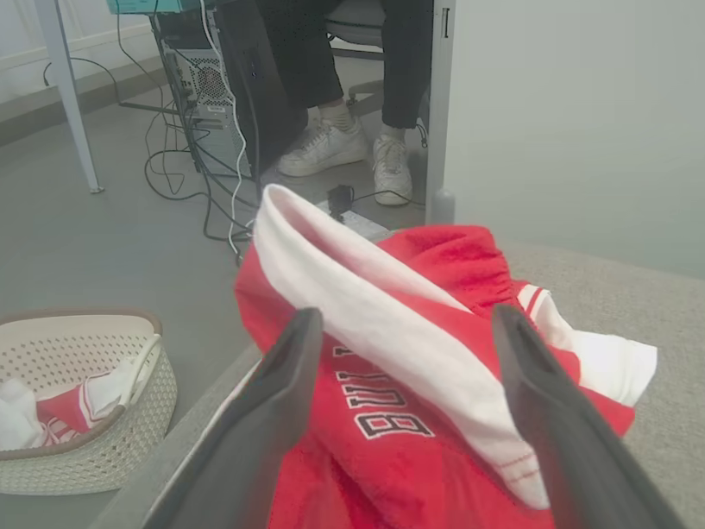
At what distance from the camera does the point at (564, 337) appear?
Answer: Around 246 mm
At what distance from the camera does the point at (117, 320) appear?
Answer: Around 766 mm
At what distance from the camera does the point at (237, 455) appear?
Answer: Around 69 mm
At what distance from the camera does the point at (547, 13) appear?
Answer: Around 484 mm
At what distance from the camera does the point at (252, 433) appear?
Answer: Around 73 mm
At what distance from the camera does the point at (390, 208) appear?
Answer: Around 1312 mm
